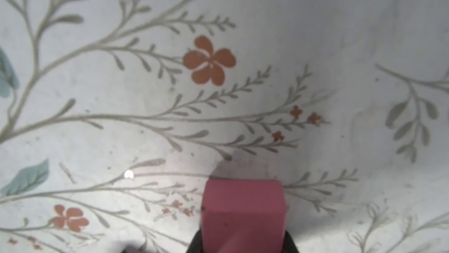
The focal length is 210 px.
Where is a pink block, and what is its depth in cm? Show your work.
Pixel: (244, 209)
Edge pixels: (203, 247), (281, 247)
Size in pixels = 281 - 203 = 78 px
True size ≈ 2.7 cm
Depth = focal length · true size / size in pixels = 210 · 2.7 / 78 = 7.3 cm
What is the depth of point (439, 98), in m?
0.069
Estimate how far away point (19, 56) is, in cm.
6.4
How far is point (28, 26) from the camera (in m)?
0.061
